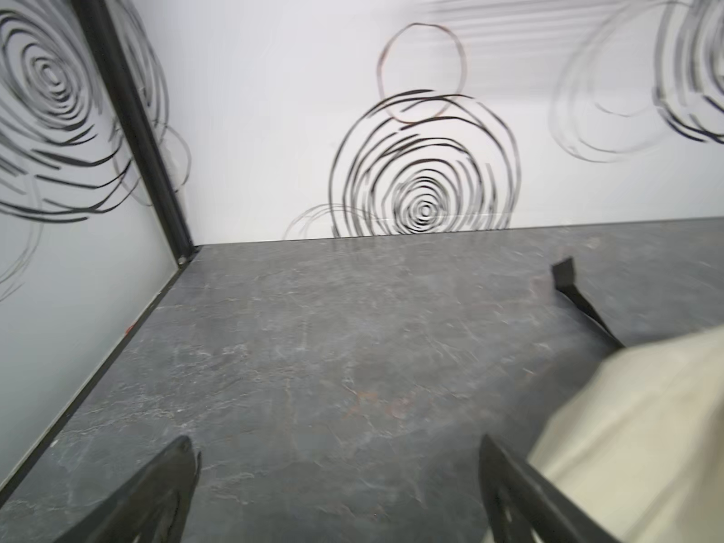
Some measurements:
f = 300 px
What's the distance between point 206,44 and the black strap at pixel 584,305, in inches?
22.6 in
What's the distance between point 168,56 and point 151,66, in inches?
1.2 in
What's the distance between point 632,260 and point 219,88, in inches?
24.4 in
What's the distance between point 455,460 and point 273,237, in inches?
17.3 in
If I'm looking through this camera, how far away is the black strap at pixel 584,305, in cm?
35.7 cm
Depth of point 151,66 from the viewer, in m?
0.419 m
